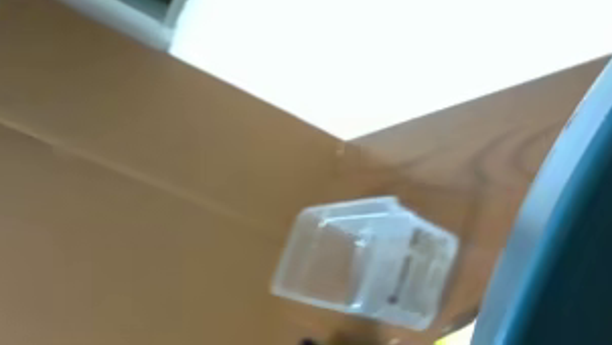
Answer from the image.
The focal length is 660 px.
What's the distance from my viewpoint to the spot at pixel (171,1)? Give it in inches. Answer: The camera is 44.2 inches from the spot at pixel (171,1).
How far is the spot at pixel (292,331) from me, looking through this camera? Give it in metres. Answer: Looks like 1.107 metres.
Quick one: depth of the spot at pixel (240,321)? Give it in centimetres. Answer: About 120.9 centimetres from the camera.
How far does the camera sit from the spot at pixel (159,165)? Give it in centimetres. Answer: Roughly 119.1 centimetres from the viewpoint.
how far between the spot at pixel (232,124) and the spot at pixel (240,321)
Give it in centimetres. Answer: The distance is about 35.3 centimetres.
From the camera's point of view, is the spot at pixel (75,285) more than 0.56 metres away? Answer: yes
